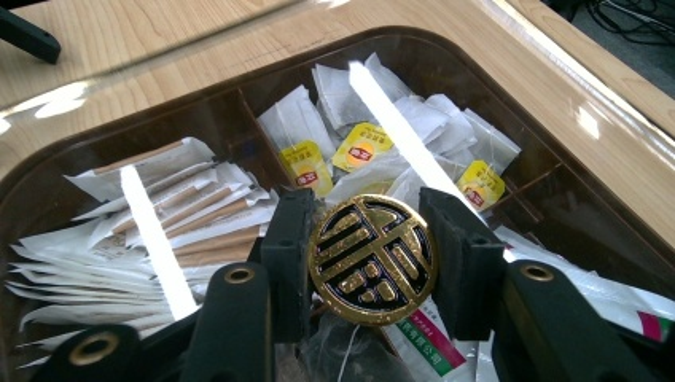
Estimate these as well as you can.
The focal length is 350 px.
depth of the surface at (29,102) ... 9.9 in.
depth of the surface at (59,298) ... 5.5 in.
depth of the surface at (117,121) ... 6.8 in.
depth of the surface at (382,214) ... 3.7 in.
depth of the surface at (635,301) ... 6.0 in.
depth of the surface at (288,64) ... 7.8 in.
